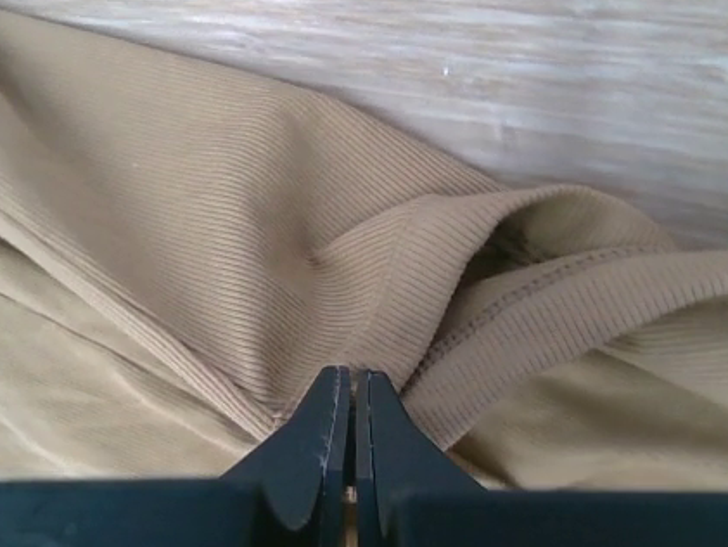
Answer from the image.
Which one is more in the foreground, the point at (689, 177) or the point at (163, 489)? point at (163, 489)
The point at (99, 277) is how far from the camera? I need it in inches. 8
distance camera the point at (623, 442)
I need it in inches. 7
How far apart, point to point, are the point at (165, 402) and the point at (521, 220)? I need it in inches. 5
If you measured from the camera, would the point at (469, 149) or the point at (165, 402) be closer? point at (469, 149)
